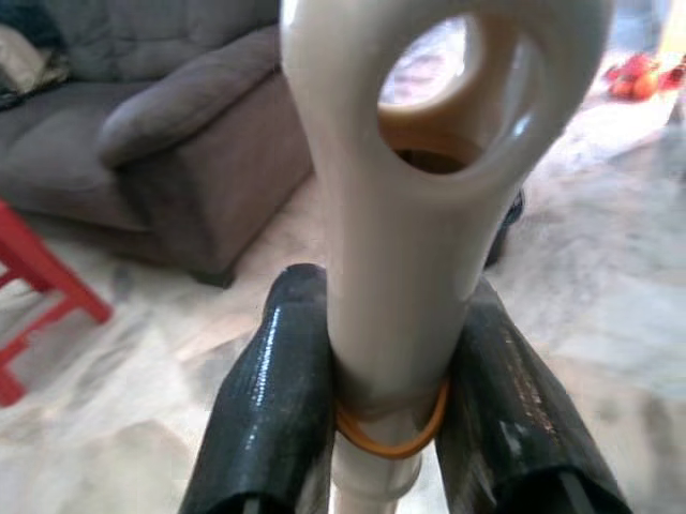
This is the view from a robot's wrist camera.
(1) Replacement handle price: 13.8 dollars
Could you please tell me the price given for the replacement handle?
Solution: The replacement handle is priced at 13.8 dollars.
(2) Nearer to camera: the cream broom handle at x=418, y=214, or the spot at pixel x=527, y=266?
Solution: the cream broom handle at x=418, y=214
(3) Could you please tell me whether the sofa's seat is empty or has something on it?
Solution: The sofa has some items resting on it at the left side.
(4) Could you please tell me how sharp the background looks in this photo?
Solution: Somewhat blurry
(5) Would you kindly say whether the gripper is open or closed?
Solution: Closed around an object
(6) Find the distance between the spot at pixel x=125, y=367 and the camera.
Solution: roughly 1.064 m
